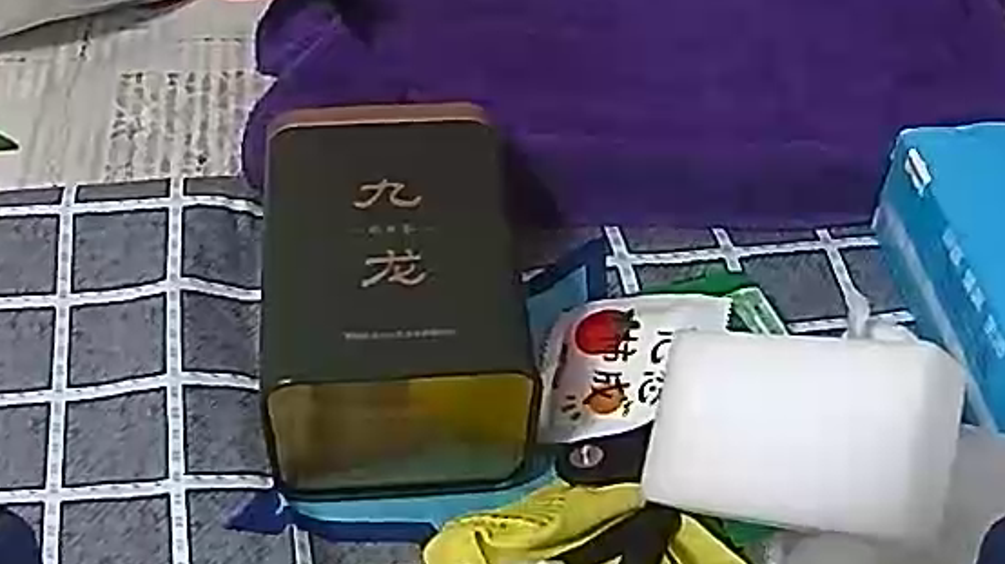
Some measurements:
Query: Look at the white foam block seen at (777,428). Is the purple towel seen at (666,60) farther from the camera than that, or closer?
Result: farther
Query: Suppose the fingers open to 1 inch. Is the white foam block seen at (777,428) too wide to slip between them?
Result: yes
Query: To reach the white foam block seen at (777,428), which vertical direction in the picture must the purple towel seen at (666,60) travel?
Result: down
